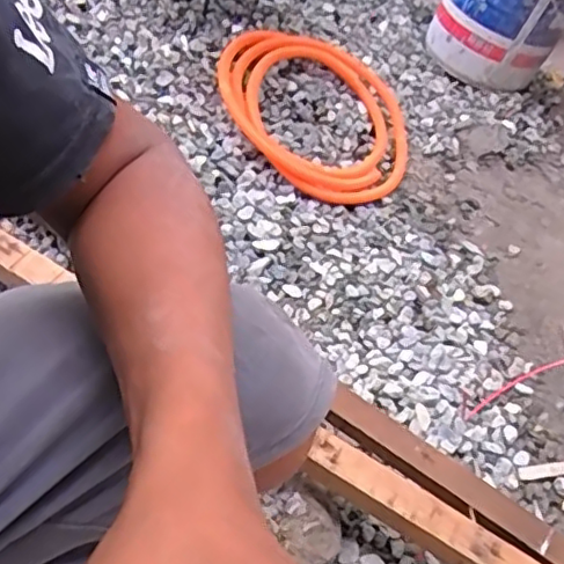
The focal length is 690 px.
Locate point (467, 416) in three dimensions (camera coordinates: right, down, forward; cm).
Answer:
(25.6, 18.5, 96.1)

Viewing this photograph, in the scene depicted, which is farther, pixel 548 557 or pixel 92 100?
pixel 548 557

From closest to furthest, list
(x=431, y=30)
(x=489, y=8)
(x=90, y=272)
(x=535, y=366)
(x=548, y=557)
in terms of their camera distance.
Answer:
1. (x=90, y=272)
2. (x=548, y=557)
3. (x=535, y=366)
4. (x=489, y=8)
5. (x=431, y=30)

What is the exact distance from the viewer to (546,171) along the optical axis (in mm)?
1452

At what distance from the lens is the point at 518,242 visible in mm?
1282

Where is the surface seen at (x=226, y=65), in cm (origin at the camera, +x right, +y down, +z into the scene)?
(-10.1, -39.5, 126.5)

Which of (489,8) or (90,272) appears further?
(489,8)

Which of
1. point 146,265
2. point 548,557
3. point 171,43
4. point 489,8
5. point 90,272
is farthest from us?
point 489,8

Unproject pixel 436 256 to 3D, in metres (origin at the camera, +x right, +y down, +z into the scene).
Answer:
(0.269, -0.044, 1.217)

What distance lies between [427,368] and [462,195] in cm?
47.9

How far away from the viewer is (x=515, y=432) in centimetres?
97.1

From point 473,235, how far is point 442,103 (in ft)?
1.213

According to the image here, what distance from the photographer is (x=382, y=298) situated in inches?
43.40

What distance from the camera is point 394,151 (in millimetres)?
1361

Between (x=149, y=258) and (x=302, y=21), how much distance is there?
128.5 cm

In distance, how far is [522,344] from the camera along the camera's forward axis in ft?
3.646

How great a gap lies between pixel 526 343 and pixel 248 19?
0.807 meters

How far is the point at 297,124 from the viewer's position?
1304 millimetres

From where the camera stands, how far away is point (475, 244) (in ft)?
4.136

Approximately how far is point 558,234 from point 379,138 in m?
0.386

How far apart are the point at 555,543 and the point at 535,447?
0.760ft

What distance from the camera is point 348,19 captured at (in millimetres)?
1539

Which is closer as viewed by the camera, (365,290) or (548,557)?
(548,557)
